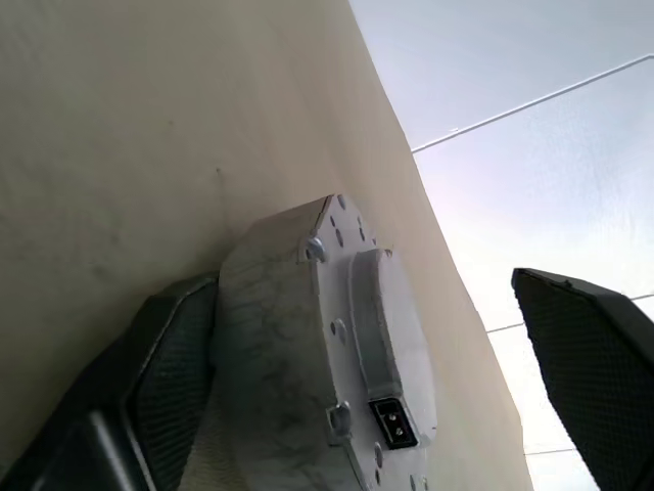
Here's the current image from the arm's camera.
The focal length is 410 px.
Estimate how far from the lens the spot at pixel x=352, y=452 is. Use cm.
7.9 cm
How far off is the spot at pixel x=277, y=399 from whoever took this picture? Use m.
0.084 m
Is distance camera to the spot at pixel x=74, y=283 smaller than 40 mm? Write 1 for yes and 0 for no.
0
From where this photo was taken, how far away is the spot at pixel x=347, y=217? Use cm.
12.8 cm
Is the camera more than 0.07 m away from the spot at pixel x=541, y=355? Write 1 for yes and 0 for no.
1
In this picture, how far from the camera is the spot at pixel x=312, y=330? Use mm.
85 mm
